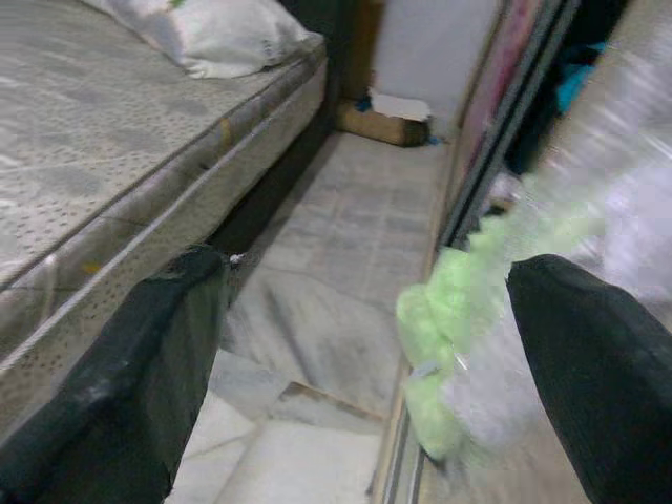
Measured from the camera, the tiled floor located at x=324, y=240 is one hundred twenty-three centimetres away.
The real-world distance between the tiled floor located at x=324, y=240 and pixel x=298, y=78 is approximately forty-four centimetres.
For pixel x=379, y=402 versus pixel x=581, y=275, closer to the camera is pixel x=581, y=275.
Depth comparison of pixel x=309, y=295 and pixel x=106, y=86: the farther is pixel x=309, y=295.
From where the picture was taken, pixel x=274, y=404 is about eighty-six centimetres away.
